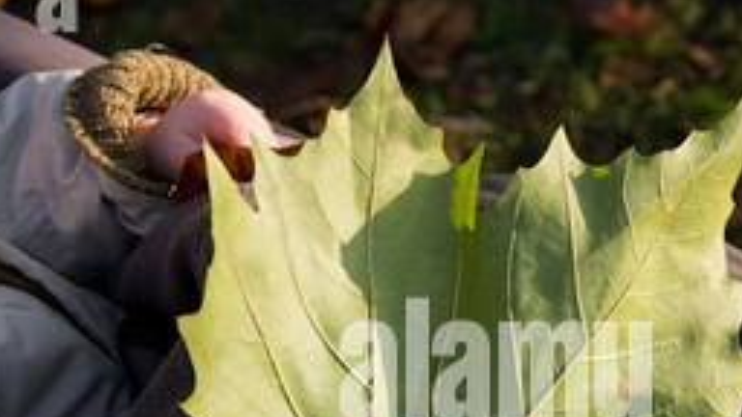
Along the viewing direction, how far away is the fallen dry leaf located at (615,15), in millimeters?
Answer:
989
